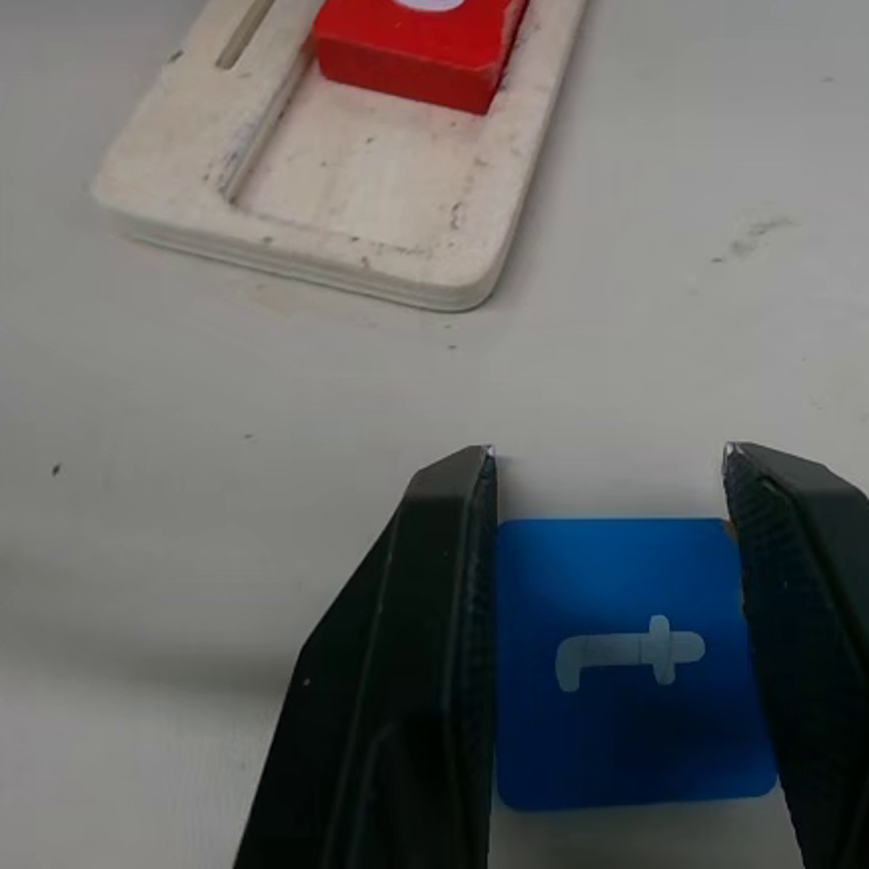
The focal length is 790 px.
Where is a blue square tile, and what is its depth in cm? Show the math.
Location: (636, 662)
Edges: (624, 520), (637, 802)
Size in pixels = sqrt((637 - 624)^2 + (802 - 520)^2) = 282 px
Physical size: about 3.1 cm
Depth = focal length * physical size / size in pixels = 790 * 3.1 / 282 = 8.7 cm
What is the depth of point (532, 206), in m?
0.127
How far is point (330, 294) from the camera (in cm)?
11.7
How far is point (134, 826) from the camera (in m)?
0.082
